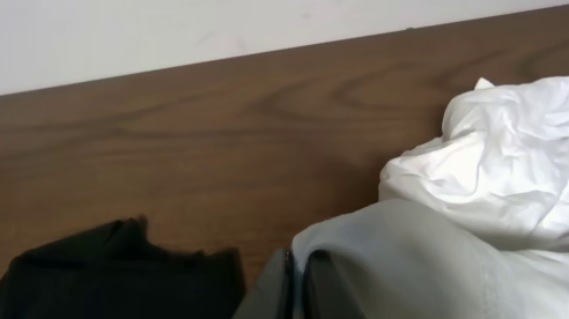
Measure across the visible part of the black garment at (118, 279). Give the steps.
Real size ≈ 18.0 cm
Opposite edges: (1, 279), (242, 279)
Size in the image = 242 - 1 = 241 px
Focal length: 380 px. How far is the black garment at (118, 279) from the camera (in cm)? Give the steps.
Distance = focal length * real size / size in the image = 380 * 18.0 / 241 = 28.4 cm
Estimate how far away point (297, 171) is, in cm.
37.1
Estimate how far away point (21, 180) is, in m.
0.421
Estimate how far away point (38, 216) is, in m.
0.384
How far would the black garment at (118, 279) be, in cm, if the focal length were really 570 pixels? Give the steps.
Distance = focal length * real size / size in the image = 570 * 18.0 / 241 = 42.6 cm
